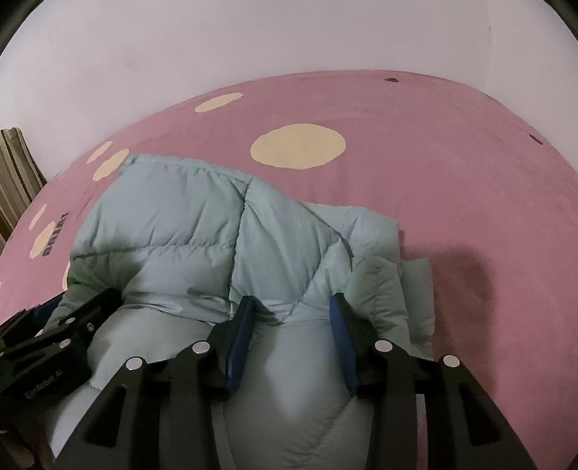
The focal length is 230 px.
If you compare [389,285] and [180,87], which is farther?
[180,87]

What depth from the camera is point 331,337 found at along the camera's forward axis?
4.04 inches

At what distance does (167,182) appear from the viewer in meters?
0.131

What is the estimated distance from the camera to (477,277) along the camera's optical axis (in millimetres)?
116

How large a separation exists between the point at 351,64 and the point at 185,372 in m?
0.670

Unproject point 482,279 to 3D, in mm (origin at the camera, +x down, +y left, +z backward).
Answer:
(28, -127, -115)

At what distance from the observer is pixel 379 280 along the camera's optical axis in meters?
0.106

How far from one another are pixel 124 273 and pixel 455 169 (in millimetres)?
296

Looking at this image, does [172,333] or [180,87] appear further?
[180,87]

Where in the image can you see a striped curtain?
(3,172)

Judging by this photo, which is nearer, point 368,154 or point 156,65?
point 368,154

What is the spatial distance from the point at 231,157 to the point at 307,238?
182mm

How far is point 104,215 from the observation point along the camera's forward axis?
12.7cm

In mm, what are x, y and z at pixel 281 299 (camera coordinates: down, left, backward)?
(33, 4, -117)

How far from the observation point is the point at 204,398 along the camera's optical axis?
0.052 metres

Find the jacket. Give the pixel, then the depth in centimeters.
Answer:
(198, 226), 12.4 centimeters

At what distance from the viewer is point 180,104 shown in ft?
1.707

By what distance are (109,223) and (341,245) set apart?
0.494 feet

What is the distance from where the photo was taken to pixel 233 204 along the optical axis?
128 mm
